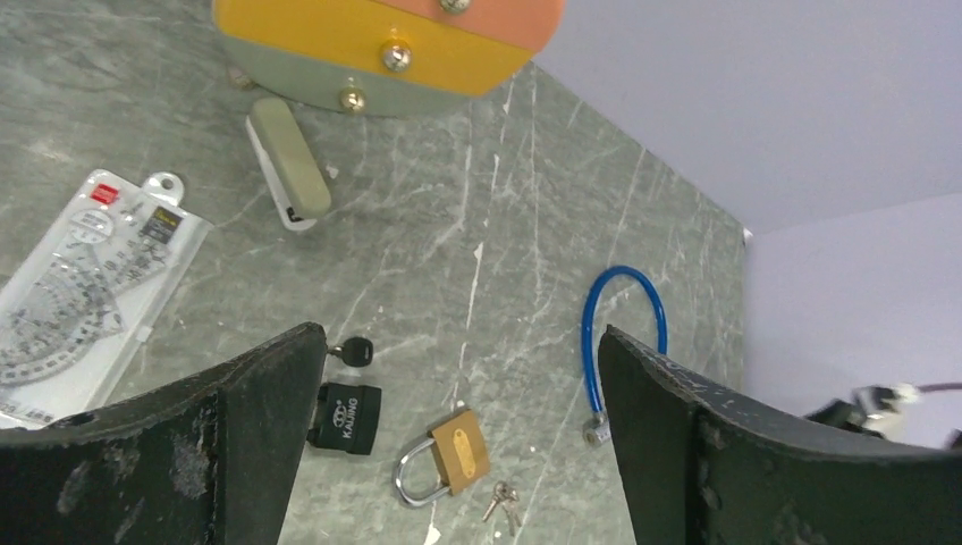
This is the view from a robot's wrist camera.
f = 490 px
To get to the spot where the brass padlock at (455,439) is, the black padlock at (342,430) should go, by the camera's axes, 8.9 cm right, 3.2 cm down and 7.4 cm forward.
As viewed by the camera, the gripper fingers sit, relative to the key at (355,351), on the right.
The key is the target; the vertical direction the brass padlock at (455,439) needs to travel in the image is up.
